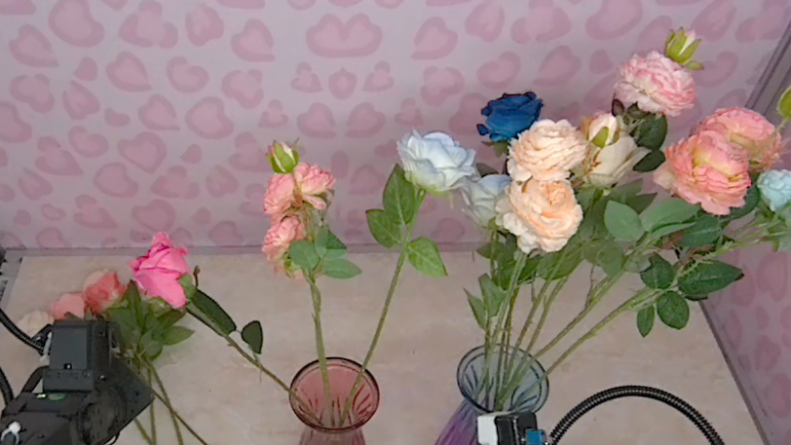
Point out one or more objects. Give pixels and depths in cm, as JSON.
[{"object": "pink carnation double stem", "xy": [648, 86], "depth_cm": 67.6}, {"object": "pink green carnation stem", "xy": [719, 167], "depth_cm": 60.5}, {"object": "dark blue artificial rose", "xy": [504, 117], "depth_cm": 76.1}, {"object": "peach rose stem", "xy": [541, 212], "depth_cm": 66.6}]
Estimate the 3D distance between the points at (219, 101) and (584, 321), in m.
0.61
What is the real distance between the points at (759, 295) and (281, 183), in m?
0.80
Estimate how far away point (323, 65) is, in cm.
101.3
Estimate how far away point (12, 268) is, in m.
1.25
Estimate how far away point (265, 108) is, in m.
1.07
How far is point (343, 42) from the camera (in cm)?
99.2
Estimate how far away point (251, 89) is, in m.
1.04
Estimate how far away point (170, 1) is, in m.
0.95
